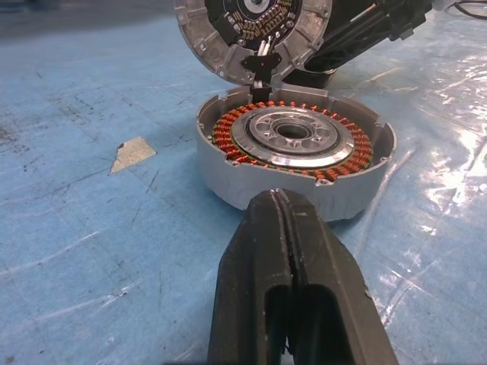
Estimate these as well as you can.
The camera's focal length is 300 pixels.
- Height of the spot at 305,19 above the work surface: 6 cm
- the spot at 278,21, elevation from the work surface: 6 cm
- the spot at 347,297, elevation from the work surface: 5 cm
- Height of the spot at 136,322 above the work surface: 0 cm
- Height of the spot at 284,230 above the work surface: 5 cm
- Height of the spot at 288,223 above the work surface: 5 cm
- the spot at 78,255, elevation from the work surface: 0 cm
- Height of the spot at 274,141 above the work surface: 3 cm
